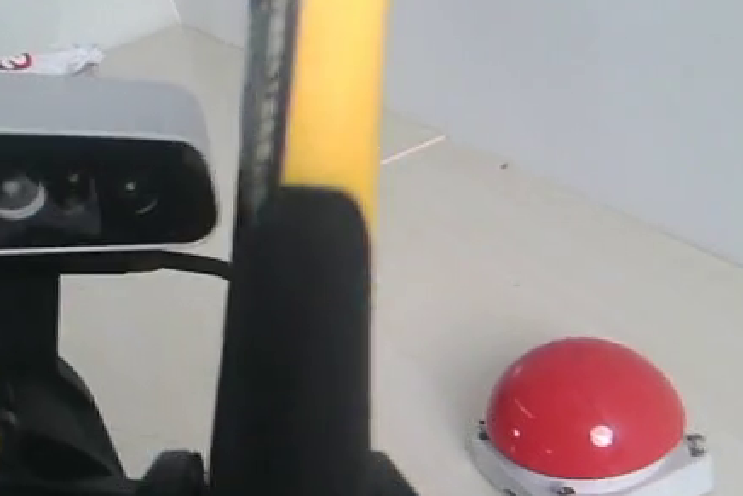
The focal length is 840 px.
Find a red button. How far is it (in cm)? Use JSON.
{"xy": [583, 411], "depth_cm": 39.3}
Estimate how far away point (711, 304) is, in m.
0.54
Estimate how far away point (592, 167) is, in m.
0.68
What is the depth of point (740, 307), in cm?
52.9
